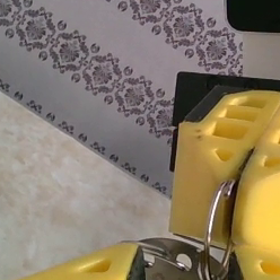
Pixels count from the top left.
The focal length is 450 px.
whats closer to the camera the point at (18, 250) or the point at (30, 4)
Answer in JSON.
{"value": "point at (18, 250)"}

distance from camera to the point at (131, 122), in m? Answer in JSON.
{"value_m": 0.706}

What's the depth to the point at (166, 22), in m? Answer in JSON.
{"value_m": 0.642}

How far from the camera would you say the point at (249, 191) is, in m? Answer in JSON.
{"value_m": 0.100}

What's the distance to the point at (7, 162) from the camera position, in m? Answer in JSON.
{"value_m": 0.503}

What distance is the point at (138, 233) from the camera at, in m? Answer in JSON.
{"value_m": 0.537}

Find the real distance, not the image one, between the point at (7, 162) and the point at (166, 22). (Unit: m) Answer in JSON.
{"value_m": 0.302}

